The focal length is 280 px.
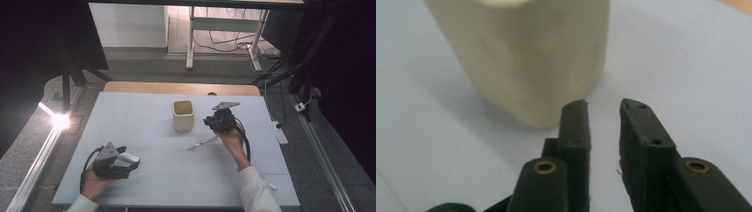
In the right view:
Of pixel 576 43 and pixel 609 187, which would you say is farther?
pixel 609 187

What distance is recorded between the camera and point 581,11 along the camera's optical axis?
0.134 meters

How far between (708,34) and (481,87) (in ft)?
0.631

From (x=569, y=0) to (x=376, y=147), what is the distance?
172mm

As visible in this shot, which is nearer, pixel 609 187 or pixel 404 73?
pixel 609 187

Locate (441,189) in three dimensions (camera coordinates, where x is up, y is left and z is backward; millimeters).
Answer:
(-53, 77, -180)

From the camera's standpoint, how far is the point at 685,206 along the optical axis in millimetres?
63

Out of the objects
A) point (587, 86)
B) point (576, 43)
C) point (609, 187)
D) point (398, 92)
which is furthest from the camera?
point (398, 92)

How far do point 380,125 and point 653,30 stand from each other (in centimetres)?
22.9

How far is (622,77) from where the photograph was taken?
0.709ft

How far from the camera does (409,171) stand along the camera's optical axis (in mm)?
189

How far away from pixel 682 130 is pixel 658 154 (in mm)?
127

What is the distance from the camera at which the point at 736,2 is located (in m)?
0.282

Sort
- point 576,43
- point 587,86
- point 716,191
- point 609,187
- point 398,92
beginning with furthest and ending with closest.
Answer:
1. point 398,92
2. point 587,86
3. point 609,187
4. point 576,43
5. point 716,191

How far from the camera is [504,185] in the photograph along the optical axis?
0.583 ft

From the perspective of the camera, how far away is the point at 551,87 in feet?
0.503

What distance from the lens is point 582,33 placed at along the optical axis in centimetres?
14.5

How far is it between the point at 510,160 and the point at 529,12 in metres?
0.108

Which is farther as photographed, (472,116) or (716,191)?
(472,116)

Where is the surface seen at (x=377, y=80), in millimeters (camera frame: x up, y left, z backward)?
(21, 151, -235)

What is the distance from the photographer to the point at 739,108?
19.3 centimetres

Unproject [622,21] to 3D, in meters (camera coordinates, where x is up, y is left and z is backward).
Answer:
(0.077, -0.053, -0.250)

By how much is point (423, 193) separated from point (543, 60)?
12.0 cm
